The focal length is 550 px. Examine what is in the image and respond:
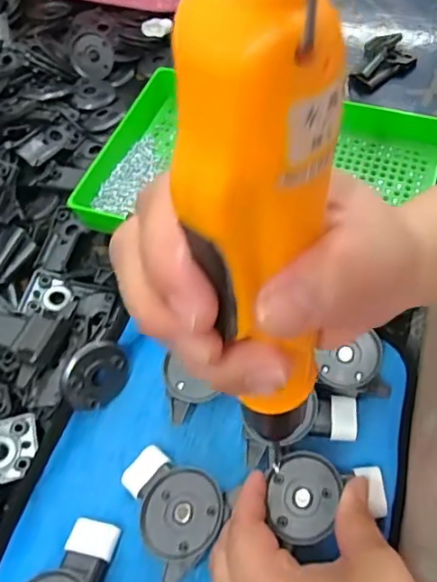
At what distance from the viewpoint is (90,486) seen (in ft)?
1.17

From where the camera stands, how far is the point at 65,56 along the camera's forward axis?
519mm

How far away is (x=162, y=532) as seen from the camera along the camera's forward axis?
30.9 cm

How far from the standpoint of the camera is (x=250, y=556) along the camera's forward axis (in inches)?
10.09

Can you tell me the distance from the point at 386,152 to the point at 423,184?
4.0 centimetres

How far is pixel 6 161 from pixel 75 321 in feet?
0.46

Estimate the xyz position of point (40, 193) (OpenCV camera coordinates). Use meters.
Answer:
(-0.135, -0.081, 0.451)

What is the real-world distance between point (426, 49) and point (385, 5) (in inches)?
3.16

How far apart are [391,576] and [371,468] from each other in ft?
0.24

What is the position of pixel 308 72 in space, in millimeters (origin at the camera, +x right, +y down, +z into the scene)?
(18, -44, 102)

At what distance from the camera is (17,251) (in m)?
0.42

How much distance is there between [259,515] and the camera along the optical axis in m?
0.28

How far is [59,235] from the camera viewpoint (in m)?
0.43

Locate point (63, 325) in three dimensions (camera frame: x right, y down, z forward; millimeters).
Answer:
(-94, 18, 376)

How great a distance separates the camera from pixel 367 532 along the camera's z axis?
266 millimetres

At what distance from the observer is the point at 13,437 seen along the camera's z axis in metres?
0.36
